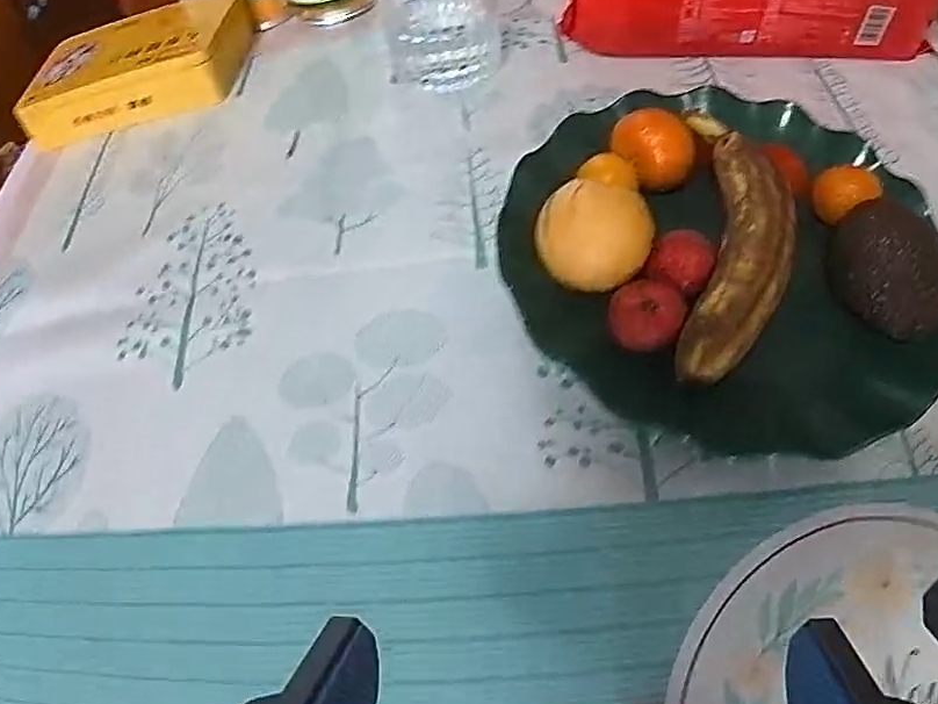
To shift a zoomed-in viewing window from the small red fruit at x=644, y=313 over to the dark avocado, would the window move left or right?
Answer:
right
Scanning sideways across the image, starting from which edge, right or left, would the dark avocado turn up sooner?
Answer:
right
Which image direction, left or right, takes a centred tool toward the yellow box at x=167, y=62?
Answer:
left
